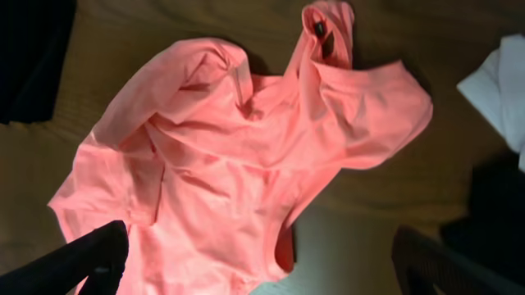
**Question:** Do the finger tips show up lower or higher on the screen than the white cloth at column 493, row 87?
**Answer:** In the photo, the finger tips appear lower than the white cloth at column 493, row 87.

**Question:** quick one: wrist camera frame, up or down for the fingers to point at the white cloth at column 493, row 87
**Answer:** Up in the wrist-cam view.

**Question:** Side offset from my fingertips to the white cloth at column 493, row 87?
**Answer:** For the white cloth at column 493, row 87: 23.7 cm to the right.

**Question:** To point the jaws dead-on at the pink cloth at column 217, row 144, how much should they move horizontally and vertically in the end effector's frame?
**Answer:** The sideways and vertical offset from the gripper's axis to the pink cloth at column 217, row 144 is 5.9 cm to the left and 7.7 cm down.

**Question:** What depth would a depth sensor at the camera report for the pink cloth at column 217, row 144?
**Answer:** Roughly 36.2 cm from the viewpoint.

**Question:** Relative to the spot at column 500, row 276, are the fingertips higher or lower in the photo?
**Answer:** The fingertips are higher in the photo.

